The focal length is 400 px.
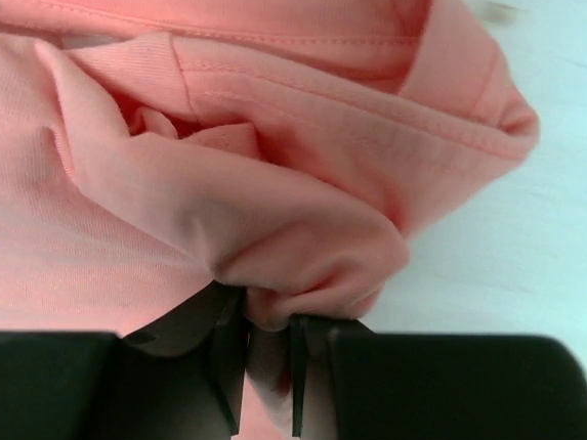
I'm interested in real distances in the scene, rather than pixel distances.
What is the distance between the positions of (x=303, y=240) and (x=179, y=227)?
0.034 m

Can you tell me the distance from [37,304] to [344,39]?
0.179 meters

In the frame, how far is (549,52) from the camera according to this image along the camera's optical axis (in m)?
0.107

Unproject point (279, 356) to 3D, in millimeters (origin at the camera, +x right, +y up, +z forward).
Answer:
(-4, -36, 105)

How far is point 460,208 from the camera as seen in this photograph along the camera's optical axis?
13.9 cm

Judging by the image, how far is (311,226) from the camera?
0.099 meters

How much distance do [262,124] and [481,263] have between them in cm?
10.0

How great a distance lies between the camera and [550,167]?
12.7 cm

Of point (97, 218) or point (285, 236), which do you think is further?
point (97, 218)

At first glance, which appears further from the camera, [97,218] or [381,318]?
[381,318]

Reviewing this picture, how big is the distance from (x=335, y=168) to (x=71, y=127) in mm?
76

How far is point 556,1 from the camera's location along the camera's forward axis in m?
0.100

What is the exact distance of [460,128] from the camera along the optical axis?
0.356ft

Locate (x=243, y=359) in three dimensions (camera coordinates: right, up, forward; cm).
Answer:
(-1.4, -3.8, 10.8)

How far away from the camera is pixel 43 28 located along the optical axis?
0.113 metres

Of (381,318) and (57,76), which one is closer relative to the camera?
(57,76)

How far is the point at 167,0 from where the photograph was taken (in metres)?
0.106

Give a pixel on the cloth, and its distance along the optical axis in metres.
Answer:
[266, 124], 0.112 metres
